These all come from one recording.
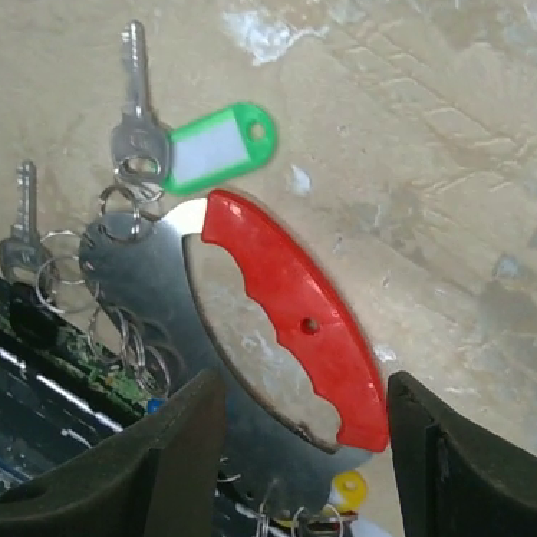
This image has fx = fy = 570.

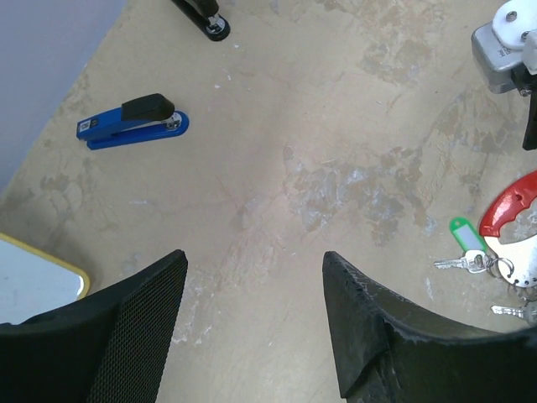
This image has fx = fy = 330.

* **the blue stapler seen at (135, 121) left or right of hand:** left
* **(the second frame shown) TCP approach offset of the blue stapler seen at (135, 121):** 28.3 cm
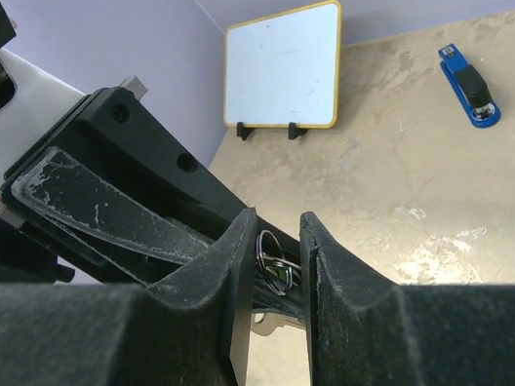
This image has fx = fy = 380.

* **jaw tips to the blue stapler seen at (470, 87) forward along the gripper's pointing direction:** 31.5 cm
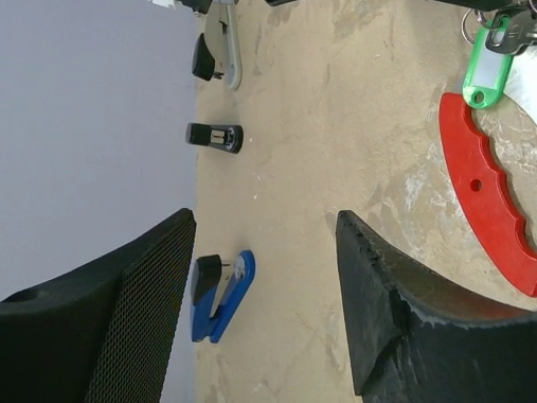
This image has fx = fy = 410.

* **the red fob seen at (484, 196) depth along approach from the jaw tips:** 4.5 cm
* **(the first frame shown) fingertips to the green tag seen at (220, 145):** 9.5 cm
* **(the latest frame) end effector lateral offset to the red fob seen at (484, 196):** right 11.1 cm
